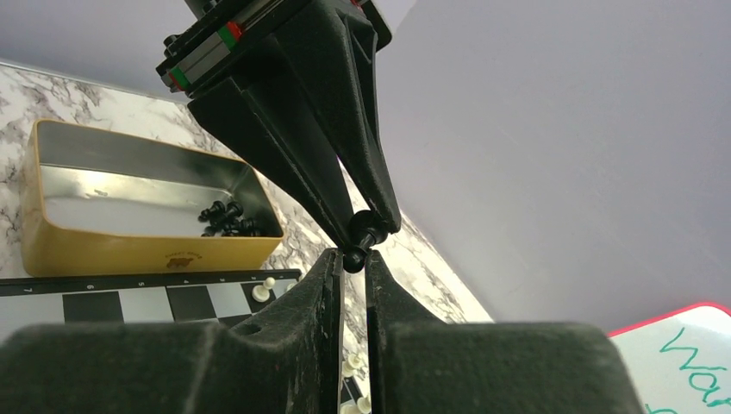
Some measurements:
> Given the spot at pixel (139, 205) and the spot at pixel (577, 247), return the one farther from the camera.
The spot at pixel (577, 247).
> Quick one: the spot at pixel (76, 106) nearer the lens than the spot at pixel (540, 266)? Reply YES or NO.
YES.
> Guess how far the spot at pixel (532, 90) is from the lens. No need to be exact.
61 centimetres.
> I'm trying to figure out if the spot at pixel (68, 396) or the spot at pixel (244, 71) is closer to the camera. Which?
The spot at pixel (68, 396).
